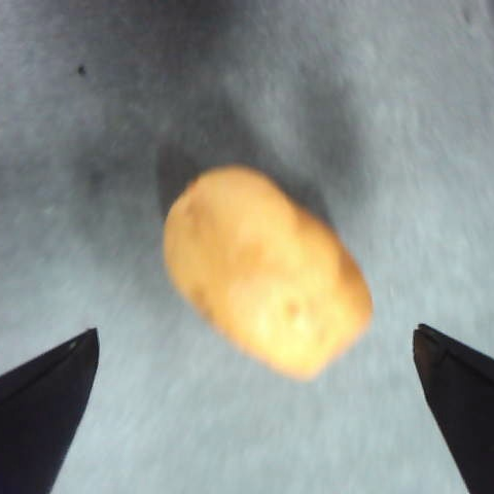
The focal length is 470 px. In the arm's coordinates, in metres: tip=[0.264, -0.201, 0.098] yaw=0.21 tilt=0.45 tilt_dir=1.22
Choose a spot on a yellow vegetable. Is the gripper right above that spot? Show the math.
Yellow vegetable: pixel (272, 277)
Where the gripper would land: (231, 323)
Offset right in the image ≈ 0.014 m
Offset up in the image ≈ 0.017 m
Image right, in the arm's axes = (cos(yaw), sin(yaw)) = (cos(0.21), sin(0.21)) = (0.978, 0.208)
Image up, in the arm's axes = (-sin(yaw), cos(yaw)) = (-0.208, 0.978)
Move = offset right × image right + offset up × image up = 0.014 × (0.978, 0.208) + 0.017 × (-0.208, 0.978) = (0.010, 0.020) m
Goal = tip + move = (0.264, -0.201) + (0.010, 0.020) = (0.274, -0.181) m
Distance to move = √(0.010² + 0.020²) = 0.022 m
Lined up (within 0.02 m)? 0.022 ≥ 0.02, so no
